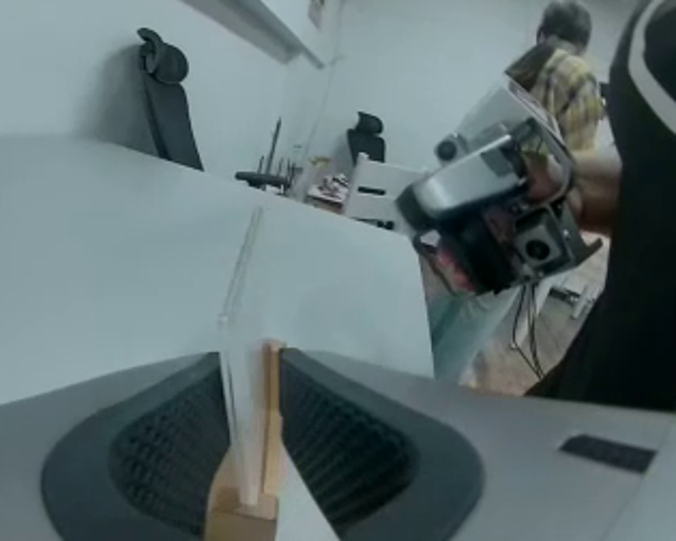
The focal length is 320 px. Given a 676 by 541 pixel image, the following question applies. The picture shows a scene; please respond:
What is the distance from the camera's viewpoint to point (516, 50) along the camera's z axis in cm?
226.5

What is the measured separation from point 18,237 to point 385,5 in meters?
3.048

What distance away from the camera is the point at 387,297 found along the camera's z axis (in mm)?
437

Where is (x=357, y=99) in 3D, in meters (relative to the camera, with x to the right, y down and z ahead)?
(0.214, -1.441, 2.559)

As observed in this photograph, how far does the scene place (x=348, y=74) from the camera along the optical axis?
2.479 metres

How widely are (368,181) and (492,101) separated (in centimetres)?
91.0

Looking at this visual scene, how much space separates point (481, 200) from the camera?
0.197 m

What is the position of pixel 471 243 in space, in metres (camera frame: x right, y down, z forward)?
(0.097, -0.017, 0.238)

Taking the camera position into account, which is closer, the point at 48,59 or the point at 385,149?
the point at 48,59

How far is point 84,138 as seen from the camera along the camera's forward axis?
70.8cm

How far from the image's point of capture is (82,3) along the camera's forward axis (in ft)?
1.643

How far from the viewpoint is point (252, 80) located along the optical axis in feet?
5.239

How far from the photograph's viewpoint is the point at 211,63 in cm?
117.8

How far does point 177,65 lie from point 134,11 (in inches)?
9.70

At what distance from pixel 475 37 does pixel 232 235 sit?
9.511 ft

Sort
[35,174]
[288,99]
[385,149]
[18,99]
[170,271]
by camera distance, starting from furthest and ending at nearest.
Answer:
[385,149] → [288,99] → [18,99] → [35,174] → [170,271]

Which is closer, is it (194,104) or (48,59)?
(48,59)

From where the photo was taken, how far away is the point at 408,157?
2715 millimetres

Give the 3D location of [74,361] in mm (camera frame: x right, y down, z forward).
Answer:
(-180, 74, 183)

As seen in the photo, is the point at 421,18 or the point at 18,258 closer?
the point at 18,258

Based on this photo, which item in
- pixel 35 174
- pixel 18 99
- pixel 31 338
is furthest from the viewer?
pixel 18 99

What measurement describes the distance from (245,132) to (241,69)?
15.51 inches

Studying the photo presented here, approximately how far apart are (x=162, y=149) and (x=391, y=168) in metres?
0.775
